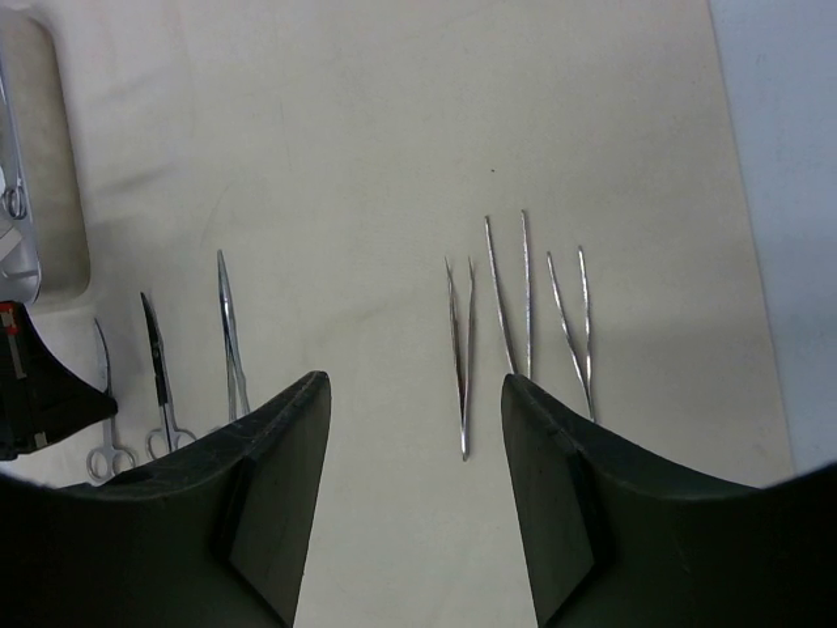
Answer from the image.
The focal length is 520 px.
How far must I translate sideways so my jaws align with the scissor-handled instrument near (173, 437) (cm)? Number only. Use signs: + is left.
18.3

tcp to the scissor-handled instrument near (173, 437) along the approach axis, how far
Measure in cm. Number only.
9.8

